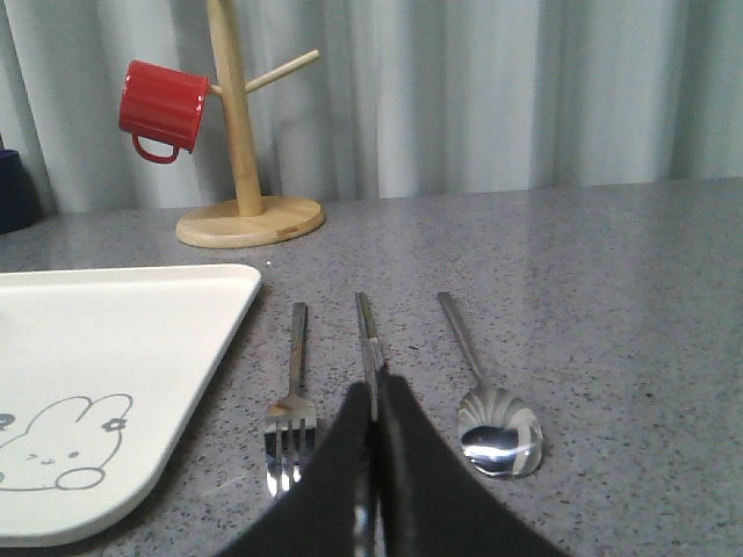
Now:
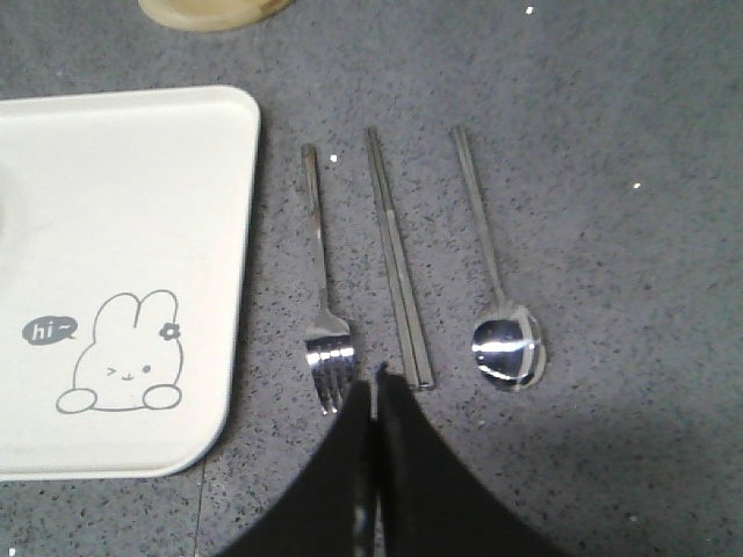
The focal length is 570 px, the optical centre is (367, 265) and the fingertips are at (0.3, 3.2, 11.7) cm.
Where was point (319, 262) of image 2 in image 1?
[293, 369]
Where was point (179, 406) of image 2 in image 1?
[96, 486]
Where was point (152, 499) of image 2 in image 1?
out of view
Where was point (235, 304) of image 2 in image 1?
[191, 400]
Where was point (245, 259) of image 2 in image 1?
[215, 371]
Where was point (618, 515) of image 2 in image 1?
out of view
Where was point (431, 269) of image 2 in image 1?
[413, 381]
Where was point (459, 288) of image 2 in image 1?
[443, 395]
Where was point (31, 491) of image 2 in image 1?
out of view
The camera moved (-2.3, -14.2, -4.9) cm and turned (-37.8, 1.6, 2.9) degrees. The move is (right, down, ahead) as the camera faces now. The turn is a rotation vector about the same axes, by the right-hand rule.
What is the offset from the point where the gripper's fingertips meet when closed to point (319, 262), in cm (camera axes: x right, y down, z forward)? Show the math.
Match in image 1: (293, 369)
Lens distortion: small
Without the rotation = (293, 369) rotated by (37.8, -1.6, -2.9) degrees = (263, -27)
Disparity in y = -27 − 262 = -289 px
Pixels from centre = -27 − 265 = -292 px
Depth = (focal length × move down − pixels from centre × move ahead) / disparity = (570 × (-14.2) − (-292) × (-4.9)) / (-289) = (-8094 − 1430.8) / (-289) = -9524.8 / (-289) = 33.0 cm
Right of the camera = (x − centre x) × depth / focal length = (319 − 367) × 33.0 / 570 = -2.8 cm
Down from the camera = (y − centre y) × depth / focal length = (262 − 265) × 33.0 / 570 = -0.2 cm
From the fingertips = (right, down, depth) − fingertips = (-2.8, -0.2, 33.0) − (0.3, 3.2, 11.7) = (-3.1, -3.4, 21.3) cm
Between the fingers? no
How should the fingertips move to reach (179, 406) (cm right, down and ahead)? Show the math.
Match in image 1: (96, 486)
Lens distortion: small
Without the rotation = (96, 486) rotated by (37.8, -1.6, -2.9) degrees = (87, 109)
Disparity in y = 109 − 406 = -297 px
Pixels from centre = 109 − 265 = -156 px
Depth = (focal length × move down − pixels from centre × move ahead) / disparity = (570 × (-14.2) − (-156) × (-4.9)) / (-297) = (-8094 − 764.4) / (-297) = -8858.4 / (-297) = 29.8 cm
Right of the camera = (x − centre x) × depth / focal length = (179 − 367) × 29.8 / 570 = -9.8 cm
Down from the camera = (y − centre y) × depth / focal length = (406 − 265) × 29.8 / 570 = 7.4 cm
From the fingertips = (right, down, depth) − fingertips = (-9.8, 7.4, 29.8) − (0.3, 3.2, 11.7) = (-10.1, 4.2, 18.1) cm
Between the fingers? no
